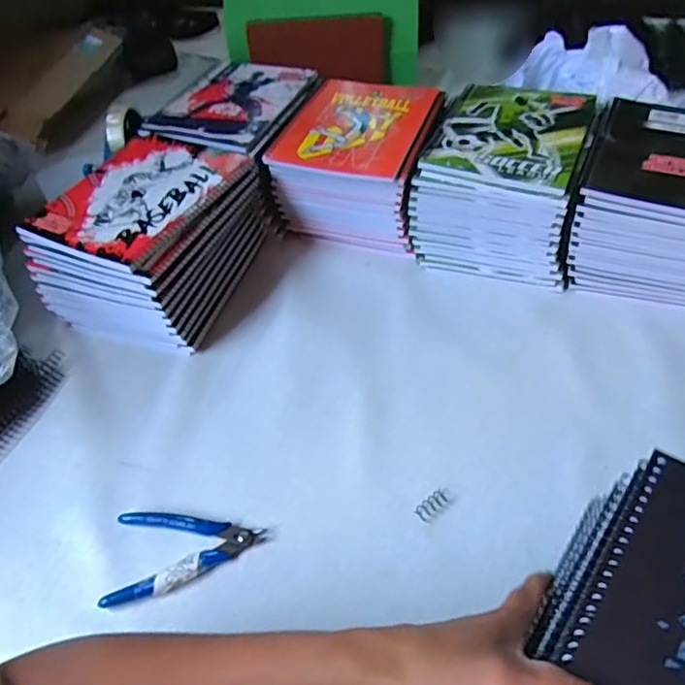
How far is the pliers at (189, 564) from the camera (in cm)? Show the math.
Edges: (98, 606), (269, 531)
Real size across the view ≈ 14.5 cm
Apparent size = sqrt((269 - 98)^2 + (606 - 531)^2) = 187 px
Focal length ≈ 550 px
Depth = focal length * real size / apparent size = 550 * 14.5 / 187 = 42.6 cm
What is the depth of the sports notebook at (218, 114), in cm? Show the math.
Edges: (139, 134), (318, 76)
Real size across the view ≈ 23.2 cm
Apparent size = sqrt((318 - 139)^2 + (134 - 76)^2) = 188 px
Depth = focal length * real size / apparent size = 550 * 23.2 / 188 = 67.9 cm
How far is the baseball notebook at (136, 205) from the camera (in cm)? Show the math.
Edges: (17, 232), (254, 167)
Real size across the view ≈ 25.2 cm
Apparent size = sqrt((254 - 17)^2 + (232 - 167)^2) = 246 px
Depth = focal length * real size / apparent size = 550 * 25.2 / 246 = 56.3 cm
